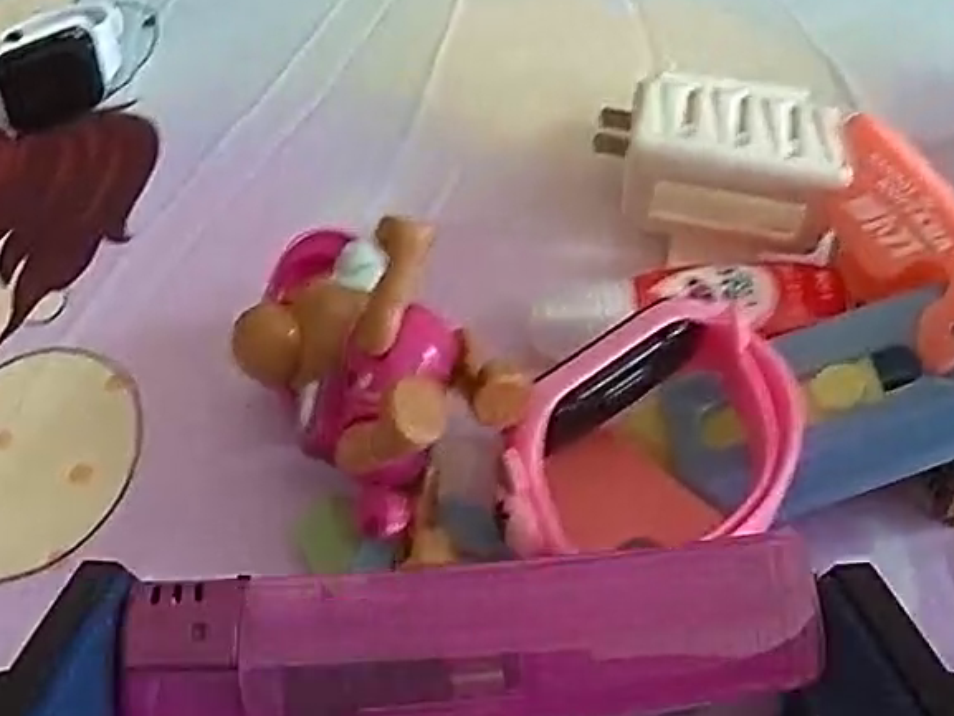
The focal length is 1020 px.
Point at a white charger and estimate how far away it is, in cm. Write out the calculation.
Location: (728, 162)
Endpoints: (624, 165), (849, 165)
Size in the image = 849 - 624 = 225 px
Actual size ≈ 5.2 cm
Depth = focal length × actual size / size in the image = 1020 × 5.2 / 225 = 23.6 cm
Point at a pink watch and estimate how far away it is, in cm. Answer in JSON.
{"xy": [647, 419], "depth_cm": 20.8}
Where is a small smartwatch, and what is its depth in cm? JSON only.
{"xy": [52, 73], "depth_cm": 30.2}
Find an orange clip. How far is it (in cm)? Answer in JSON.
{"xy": [930, 230], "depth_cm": 20.0}
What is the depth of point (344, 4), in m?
0.347
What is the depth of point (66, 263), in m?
0.260
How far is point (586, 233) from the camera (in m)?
0.261
